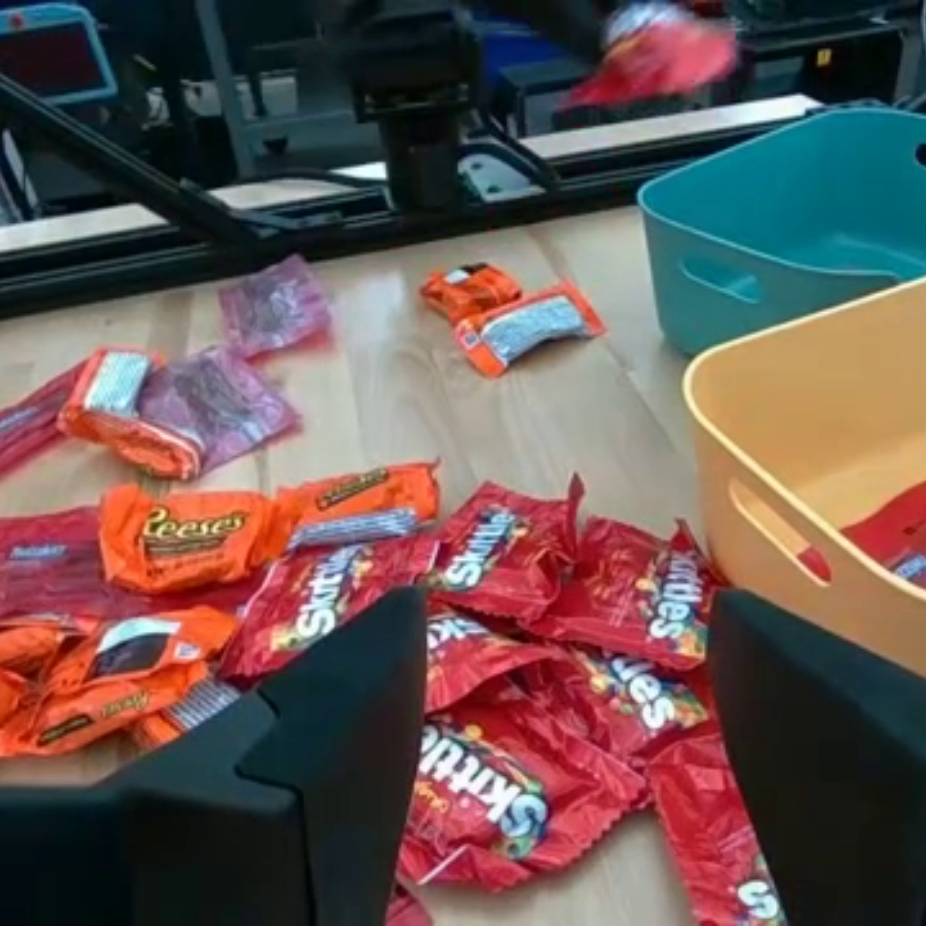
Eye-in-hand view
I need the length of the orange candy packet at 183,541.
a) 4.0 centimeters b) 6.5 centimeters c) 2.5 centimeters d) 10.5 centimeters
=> b
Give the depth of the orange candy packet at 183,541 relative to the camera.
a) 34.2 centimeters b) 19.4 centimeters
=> a
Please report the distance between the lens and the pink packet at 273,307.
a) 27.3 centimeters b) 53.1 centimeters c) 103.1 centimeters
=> b
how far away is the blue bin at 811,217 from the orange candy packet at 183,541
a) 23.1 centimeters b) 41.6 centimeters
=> b
